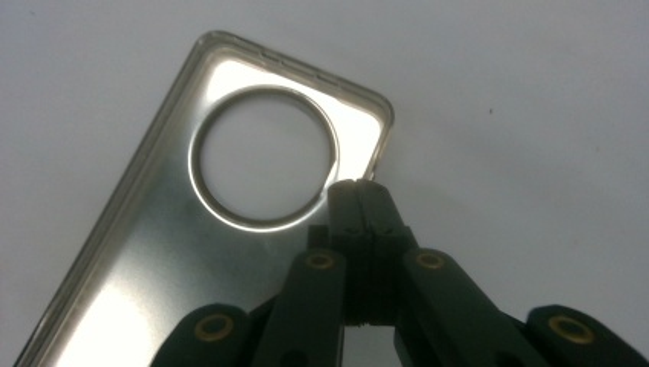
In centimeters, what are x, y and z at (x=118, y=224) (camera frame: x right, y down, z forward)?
(-7.6, 1.5, 12.2)

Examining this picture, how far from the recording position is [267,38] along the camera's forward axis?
0.454 ft

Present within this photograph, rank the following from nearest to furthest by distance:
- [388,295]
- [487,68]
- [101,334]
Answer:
[388,295]
[101,334]
[487,68]

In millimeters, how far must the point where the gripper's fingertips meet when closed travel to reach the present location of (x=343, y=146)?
27

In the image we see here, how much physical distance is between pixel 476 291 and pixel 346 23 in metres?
0.120

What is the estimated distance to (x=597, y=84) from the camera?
0.136m

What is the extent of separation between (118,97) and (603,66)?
19.9 cm

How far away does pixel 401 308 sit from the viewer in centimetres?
7.1

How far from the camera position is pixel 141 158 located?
0.417ft

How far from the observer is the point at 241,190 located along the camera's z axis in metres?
0.125

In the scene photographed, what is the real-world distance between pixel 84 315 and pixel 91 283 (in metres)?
0.011

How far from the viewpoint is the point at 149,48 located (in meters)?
0.137

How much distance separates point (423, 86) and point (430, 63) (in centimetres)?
1.1

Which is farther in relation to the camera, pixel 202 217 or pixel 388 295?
pixel 202 217

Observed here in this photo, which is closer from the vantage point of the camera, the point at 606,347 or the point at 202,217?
the point at 606,347

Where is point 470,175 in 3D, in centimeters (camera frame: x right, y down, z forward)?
(5.6, -0.3, 12.7)

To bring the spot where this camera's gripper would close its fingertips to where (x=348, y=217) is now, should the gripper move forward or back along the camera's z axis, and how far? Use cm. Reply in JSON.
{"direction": "back", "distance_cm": 2.9}

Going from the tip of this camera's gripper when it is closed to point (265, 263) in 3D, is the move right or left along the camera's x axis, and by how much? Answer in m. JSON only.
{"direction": "left", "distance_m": 0.030}

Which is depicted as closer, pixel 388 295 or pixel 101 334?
pixel 388 295

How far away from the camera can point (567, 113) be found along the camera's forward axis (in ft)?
0.436

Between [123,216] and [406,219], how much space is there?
0.105 meters

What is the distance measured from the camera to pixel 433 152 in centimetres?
12.9

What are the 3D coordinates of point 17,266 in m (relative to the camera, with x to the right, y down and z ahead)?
(-0.110, 0.030, 0.118)

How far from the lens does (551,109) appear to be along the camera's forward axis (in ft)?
0.437

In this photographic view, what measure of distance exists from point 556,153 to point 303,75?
104mm

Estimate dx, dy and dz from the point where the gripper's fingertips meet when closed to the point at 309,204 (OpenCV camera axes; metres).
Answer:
(-0.014, 0.001, 0.012)

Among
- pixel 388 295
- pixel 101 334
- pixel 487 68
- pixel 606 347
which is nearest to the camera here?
pixel 606 347
